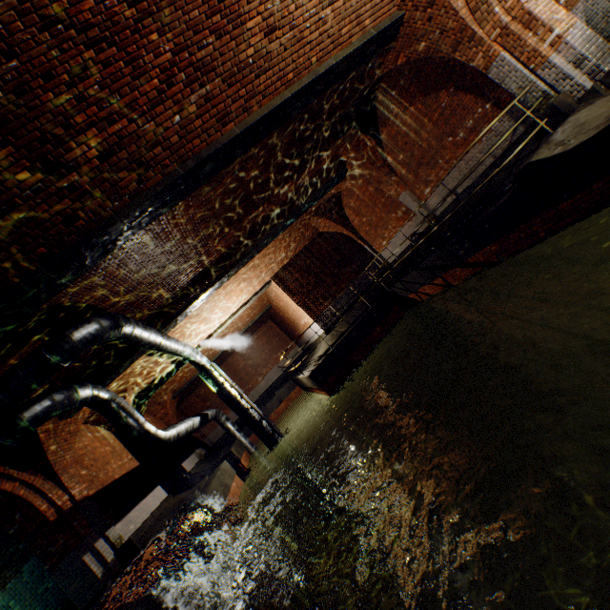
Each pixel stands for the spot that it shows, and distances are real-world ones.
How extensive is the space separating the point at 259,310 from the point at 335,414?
25.4 ft

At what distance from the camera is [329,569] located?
991 centimetres

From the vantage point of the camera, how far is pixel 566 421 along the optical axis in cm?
755

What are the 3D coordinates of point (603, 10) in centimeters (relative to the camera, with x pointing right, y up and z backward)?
(847, 833, -864)

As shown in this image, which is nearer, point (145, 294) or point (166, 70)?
point (166, 70)

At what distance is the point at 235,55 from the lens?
15.0 feet

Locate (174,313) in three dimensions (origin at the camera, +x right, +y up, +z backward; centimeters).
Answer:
(-399, -25, -934)

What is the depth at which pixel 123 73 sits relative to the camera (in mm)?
3678

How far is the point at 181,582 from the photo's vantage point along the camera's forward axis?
5.63m

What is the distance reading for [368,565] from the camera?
30.0ft

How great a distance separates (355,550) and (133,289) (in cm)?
1070

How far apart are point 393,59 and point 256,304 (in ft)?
44.5

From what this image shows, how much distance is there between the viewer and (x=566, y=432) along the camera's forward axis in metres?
7.36

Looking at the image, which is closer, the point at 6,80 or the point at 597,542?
the point at 6,80

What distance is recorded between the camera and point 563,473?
688cm

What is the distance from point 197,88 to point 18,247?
10.9ft

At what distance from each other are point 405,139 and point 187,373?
15674 millimetres

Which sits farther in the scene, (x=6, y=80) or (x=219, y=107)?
(x=219, y=107)

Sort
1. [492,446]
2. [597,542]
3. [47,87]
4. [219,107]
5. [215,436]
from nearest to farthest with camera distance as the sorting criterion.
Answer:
1. [47,87]
2. [219,107]
3. [597,542]
4. [492,446]
5. [215,436]

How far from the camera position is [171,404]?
17.8 metres

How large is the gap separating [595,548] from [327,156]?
36.9 feet

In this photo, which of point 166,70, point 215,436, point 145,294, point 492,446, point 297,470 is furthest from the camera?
point 215,436

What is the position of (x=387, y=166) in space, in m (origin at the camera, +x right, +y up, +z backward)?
(3.08, 5.18, -11.39)
